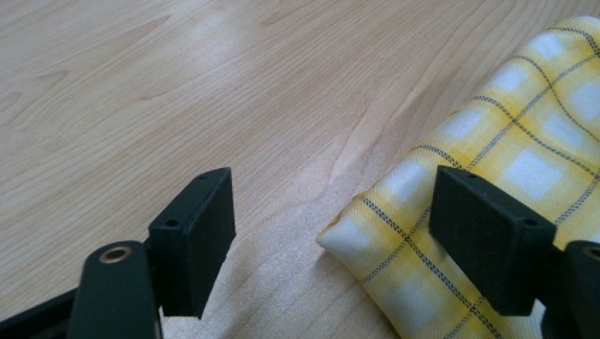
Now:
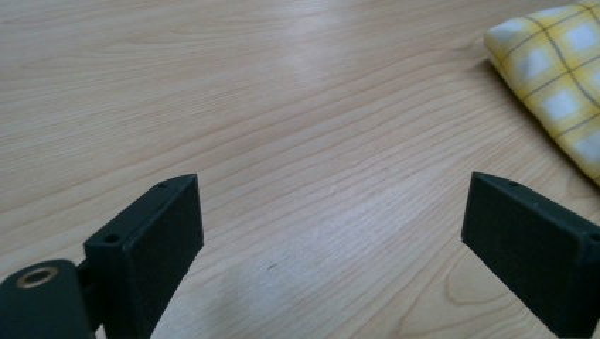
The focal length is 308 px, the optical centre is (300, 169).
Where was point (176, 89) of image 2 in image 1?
out of view
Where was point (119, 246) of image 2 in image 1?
on the gripper
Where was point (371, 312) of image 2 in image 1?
out of view
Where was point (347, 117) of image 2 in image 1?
out of view
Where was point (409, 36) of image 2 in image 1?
hidden
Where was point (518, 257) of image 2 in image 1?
on the gripper
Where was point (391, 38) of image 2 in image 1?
hidden
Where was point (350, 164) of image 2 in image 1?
out of view
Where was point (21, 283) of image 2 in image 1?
on the gripper
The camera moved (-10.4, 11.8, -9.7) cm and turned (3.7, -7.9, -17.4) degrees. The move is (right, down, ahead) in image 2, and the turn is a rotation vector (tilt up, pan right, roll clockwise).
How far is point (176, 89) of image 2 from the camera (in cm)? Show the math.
In image 1: out of view, so can't triangulate
Depth: about 19.0 cm
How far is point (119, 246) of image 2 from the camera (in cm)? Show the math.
In image 1: it moves with the camera, so can't triangulate
Depth: about 5.8 cm
